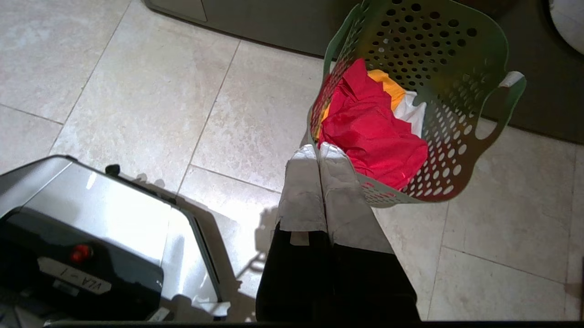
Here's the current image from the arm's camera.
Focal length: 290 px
(1) Find the distance between point [199, 79] and the camera.
Solution: Approximately 81.8 centimeters.
(2) Between point [267, 201] and point [424, 162], which is at greater depth?
Solution: Point [267, 201] is the farther one.
(3) What's the z-distance of point [407, 237] from the camera?
Solution: 75.6 centimeters, roughly.
(4) Give the 3D distance separating point [159, 167] and point [424, 162].
Solution: 64.0 centimeters or so.
